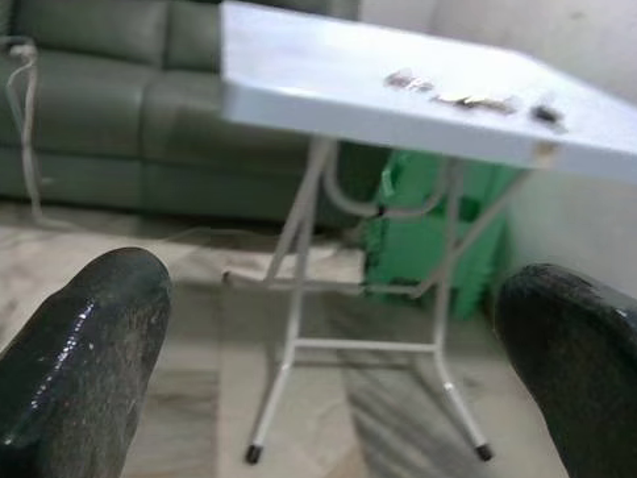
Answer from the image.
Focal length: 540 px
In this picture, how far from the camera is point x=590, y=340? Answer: roughly 7.9 cm
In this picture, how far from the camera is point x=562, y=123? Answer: roughly 73.7 cm
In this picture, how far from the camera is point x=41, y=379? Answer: roughly 6.0 cm
